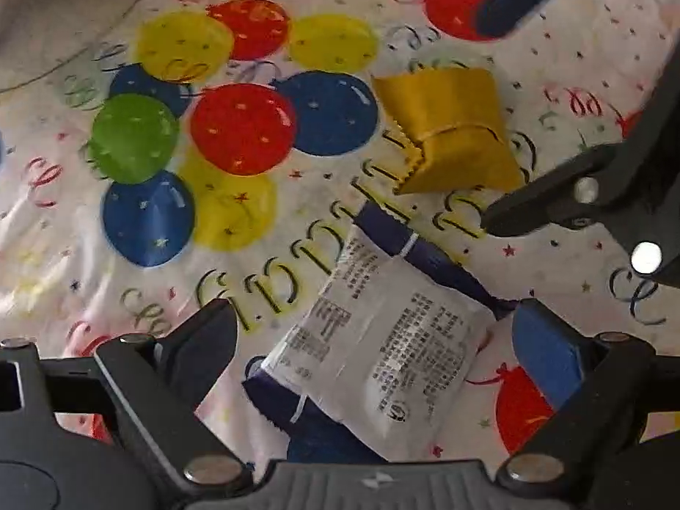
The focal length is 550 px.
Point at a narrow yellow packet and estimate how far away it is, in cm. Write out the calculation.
Location: (448, 116)
Endpoints: (435, 69), (460, 188)
Size in the image = sqrt((460 - 435)**2 + (188 - 69)**2) = 122 px
Actual size ~ 4.6 cm
Depth = focal length * actual size / size in the image = 550 * 4.6 / 122 = 20.7 cm
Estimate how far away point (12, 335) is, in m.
0.187
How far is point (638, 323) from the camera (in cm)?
18.1
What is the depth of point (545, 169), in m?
0.213
